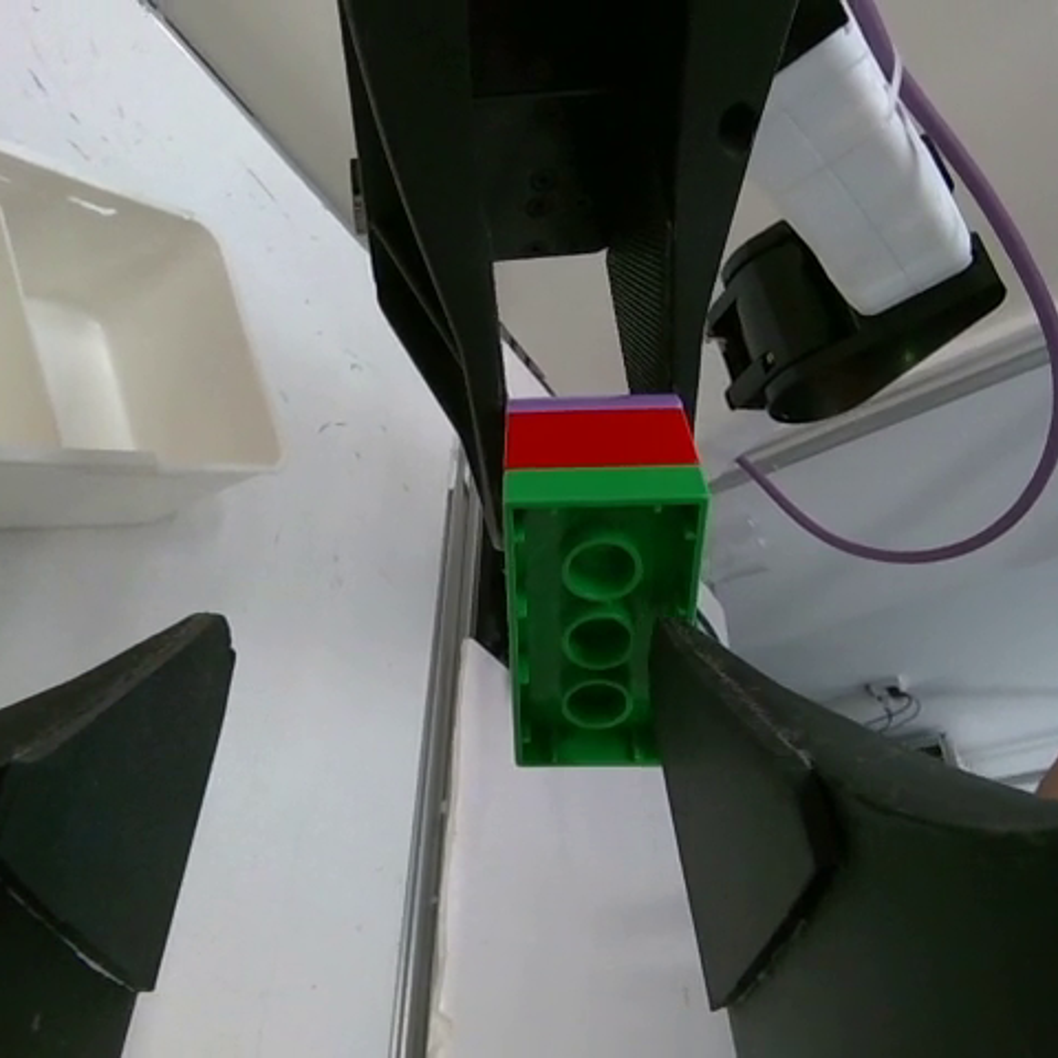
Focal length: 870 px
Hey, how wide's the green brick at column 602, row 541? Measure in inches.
1.3 inches
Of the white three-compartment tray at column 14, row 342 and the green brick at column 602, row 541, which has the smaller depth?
the green brick
